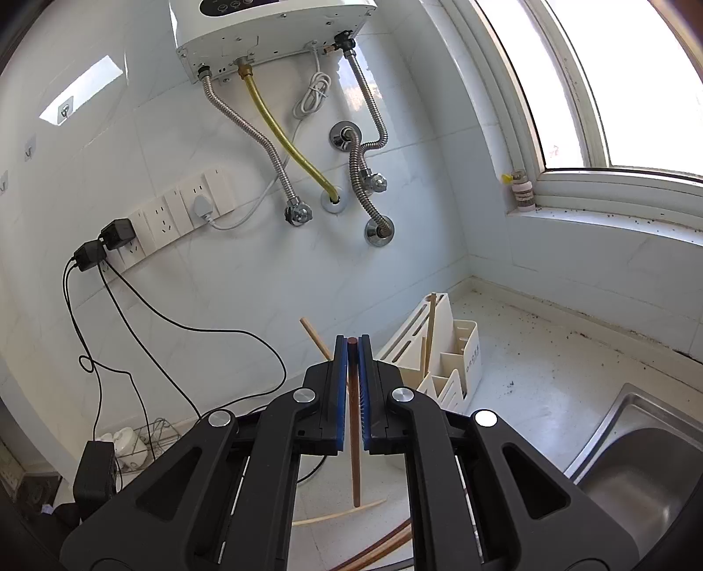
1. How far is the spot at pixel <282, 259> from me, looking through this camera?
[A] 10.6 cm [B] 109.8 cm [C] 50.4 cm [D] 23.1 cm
C
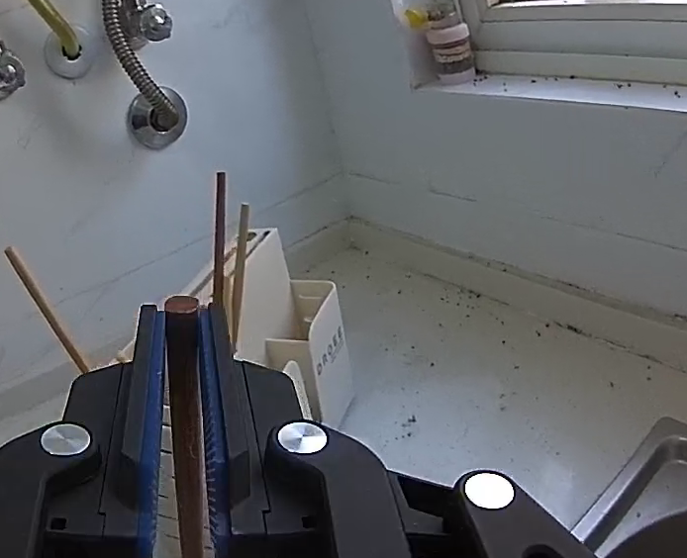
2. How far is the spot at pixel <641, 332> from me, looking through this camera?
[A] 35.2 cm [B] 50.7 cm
B
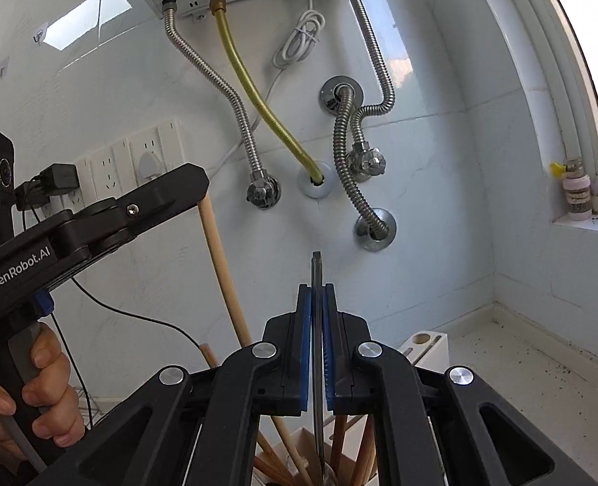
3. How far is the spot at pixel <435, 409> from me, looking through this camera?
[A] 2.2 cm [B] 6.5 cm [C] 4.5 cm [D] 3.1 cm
B
